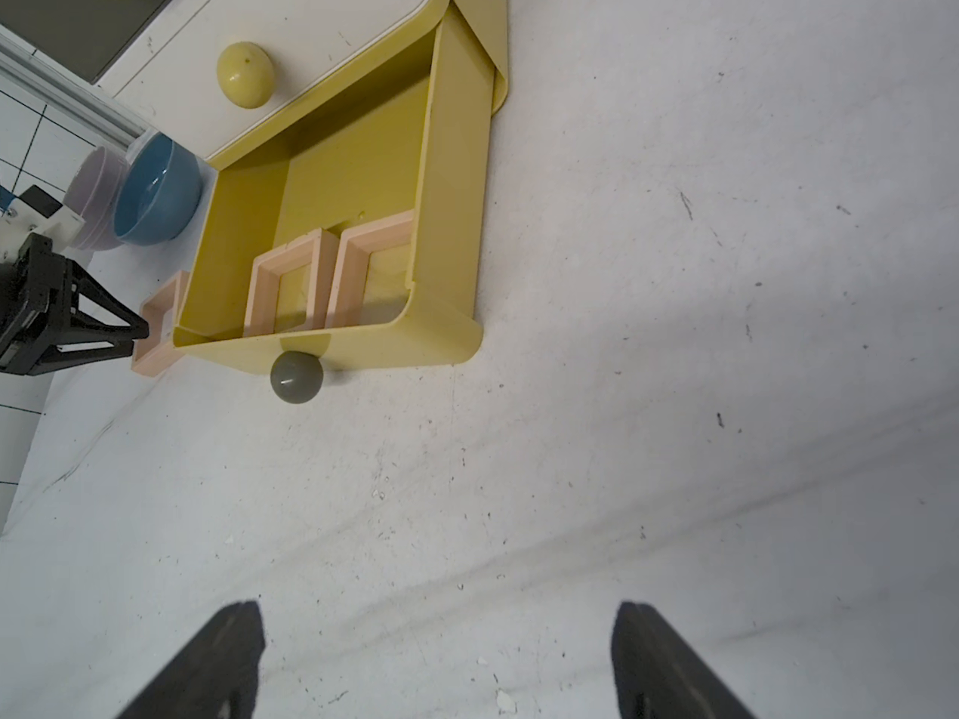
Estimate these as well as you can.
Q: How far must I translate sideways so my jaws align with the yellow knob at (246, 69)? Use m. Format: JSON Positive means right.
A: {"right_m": -0.097}
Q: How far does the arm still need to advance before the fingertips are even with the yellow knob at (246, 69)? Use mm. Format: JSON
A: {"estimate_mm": 220}
